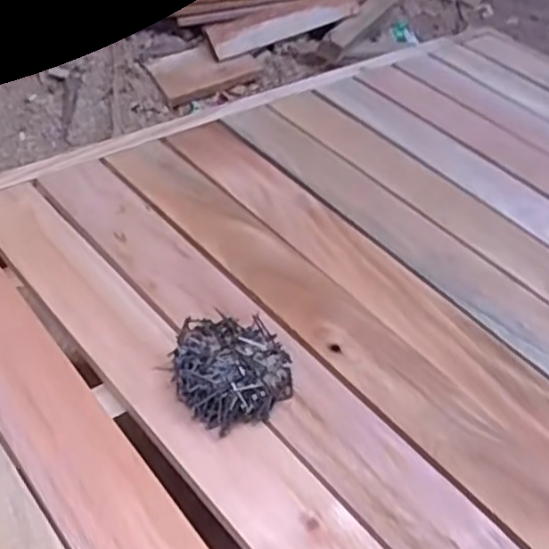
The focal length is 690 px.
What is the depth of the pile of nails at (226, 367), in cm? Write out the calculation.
Opposite edges: (185, 318), (268, 418)
Actual span ≈ 9.7 cm
Span in the image = √((268 − 185)² + (418 − 318)²) = 130 px
Distance from the camera = focal length × actual span ÷ span in the image = 690 × 9.7 ÷ 130 = 51.5 cm
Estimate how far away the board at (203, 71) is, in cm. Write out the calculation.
Opposite edges: (158, 87), (252, 55)
Actual span ≈ 22.2 cm
Span in the image = √((252 − 158)² + (87 − 55)²) = 99 px
Distance from the camera = focal length × actual span ÷ span in the image = 690 × 22.2 ÷ 99 = 154.7 cm
